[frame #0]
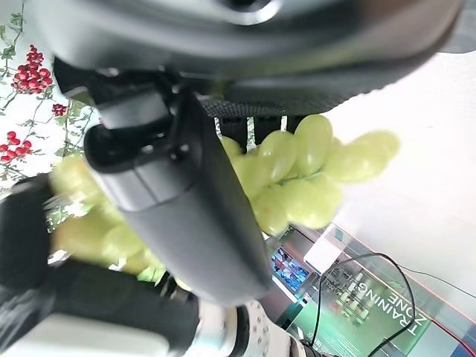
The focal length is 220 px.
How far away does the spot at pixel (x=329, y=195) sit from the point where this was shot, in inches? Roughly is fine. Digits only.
4
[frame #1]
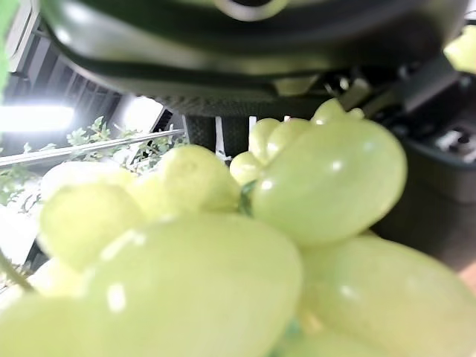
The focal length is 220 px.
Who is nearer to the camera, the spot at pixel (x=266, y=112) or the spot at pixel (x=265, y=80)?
spot at pixel (x=265, y=80)
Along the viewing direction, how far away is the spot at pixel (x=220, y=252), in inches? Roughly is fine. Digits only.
2
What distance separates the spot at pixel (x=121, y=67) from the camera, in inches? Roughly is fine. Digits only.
2
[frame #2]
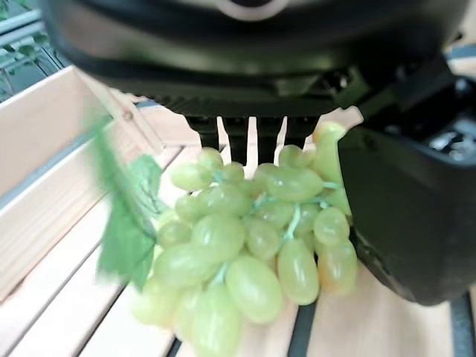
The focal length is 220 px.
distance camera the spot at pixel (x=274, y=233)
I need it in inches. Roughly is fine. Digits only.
4
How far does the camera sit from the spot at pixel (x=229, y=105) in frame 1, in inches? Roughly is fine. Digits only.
3
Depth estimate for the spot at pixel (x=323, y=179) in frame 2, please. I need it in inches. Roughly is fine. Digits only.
5
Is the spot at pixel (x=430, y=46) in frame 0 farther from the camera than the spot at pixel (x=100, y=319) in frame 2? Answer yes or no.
No
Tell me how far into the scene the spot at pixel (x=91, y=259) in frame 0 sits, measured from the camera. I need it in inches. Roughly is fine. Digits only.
5
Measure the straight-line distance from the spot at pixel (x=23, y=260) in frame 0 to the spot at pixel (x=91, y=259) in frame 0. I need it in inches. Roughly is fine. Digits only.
1
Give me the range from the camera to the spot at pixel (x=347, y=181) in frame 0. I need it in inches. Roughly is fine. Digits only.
4
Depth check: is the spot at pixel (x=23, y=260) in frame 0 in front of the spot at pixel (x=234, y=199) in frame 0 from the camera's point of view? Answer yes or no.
No
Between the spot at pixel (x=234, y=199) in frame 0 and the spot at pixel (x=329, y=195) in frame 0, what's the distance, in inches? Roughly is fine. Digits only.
3
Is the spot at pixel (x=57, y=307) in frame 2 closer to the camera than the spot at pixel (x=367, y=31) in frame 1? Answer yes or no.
No
